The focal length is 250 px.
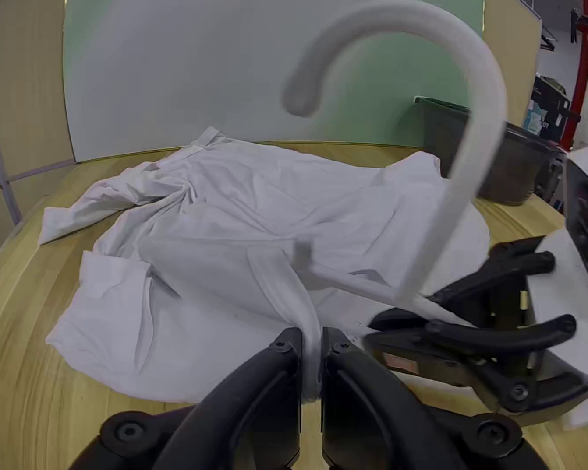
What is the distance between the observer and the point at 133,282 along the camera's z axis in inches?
7.22

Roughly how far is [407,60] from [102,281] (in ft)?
2.392

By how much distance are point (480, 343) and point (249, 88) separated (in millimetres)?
582

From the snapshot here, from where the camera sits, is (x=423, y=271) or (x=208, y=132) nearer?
(x=423, y=271)

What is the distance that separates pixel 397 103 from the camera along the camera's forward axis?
21.62 inches

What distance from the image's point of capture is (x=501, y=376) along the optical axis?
2.66 inches

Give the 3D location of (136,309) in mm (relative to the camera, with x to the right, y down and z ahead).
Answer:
(-127, 61, 172)

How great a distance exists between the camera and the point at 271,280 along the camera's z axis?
140mm

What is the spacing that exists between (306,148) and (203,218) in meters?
0.354

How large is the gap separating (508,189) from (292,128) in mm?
499

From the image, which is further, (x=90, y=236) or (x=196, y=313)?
(x=90, y=236)

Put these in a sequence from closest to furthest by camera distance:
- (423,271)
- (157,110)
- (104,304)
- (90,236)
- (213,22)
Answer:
1. (423,271)
2. (104,304)
3. (90,236)
4. (213,22)
5. (157,110)

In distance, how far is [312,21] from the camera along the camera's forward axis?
0.414 meters

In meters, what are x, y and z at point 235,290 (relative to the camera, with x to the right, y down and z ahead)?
(-0.036, 0.035, 0.150)

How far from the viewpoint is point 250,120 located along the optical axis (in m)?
0.531

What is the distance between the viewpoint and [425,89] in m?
0.532

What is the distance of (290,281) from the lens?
13.8 centimetres
